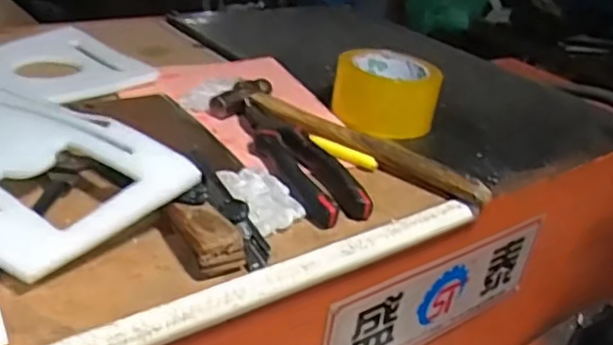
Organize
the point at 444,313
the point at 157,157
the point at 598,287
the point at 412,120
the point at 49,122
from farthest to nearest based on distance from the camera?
the point at 598,287 > the point at 412,120 > the point at 444,313 > the point at 49,122 > the point at 157,157

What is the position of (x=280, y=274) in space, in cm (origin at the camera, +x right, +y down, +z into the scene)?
(-1.7, 6.6, 40.7)

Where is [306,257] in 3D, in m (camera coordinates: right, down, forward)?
(0.000, 0.058, 0.427)

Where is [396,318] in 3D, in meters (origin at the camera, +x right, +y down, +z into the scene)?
(0.075, 0.121, 0.521)

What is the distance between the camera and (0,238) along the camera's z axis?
376 millimetres

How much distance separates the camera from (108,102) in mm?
607

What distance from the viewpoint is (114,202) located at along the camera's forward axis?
1.344 feet

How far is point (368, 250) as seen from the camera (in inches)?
17.37

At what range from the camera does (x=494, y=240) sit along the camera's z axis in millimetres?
582

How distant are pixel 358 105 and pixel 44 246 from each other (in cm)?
35.1

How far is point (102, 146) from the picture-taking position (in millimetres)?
461

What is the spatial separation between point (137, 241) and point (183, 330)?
87mm

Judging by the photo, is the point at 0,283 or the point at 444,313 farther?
the point at 444,313

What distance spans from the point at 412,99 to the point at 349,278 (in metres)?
0.24

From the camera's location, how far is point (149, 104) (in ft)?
1.99

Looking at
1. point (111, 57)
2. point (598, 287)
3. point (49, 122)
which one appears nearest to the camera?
point (49, 122)

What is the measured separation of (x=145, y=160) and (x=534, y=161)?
1.203ft

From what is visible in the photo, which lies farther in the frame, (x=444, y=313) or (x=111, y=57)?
(x=111, y=57)

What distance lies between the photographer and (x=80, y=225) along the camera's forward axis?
391 millimetres

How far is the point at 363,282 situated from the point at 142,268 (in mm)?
162

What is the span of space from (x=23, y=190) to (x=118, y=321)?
0.523 feet

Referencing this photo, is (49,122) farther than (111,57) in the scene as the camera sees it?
No

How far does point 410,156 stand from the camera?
54.4 centimetres
